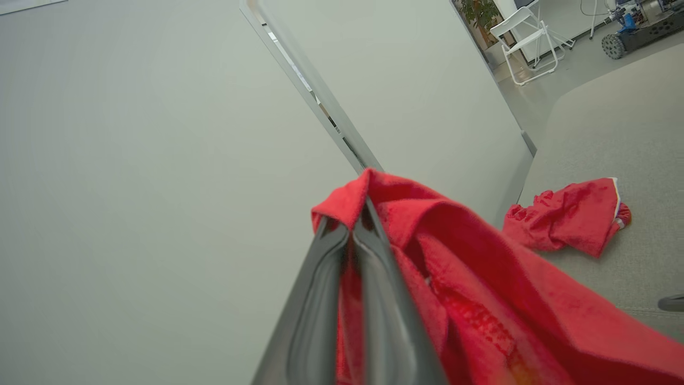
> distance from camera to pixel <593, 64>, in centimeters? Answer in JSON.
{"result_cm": 203.5}
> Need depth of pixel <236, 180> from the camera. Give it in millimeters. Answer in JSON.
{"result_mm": 549}
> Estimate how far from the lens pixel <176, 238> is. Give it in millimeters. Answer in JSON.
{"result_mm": 475}
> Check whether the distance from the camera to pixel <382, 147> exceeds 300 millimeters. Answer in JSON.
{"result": true}
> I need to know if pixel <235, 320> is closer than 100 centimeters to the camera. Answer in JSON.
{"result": true}
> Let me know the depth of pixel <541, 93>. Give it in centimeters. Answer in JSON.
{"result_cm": 223.6}
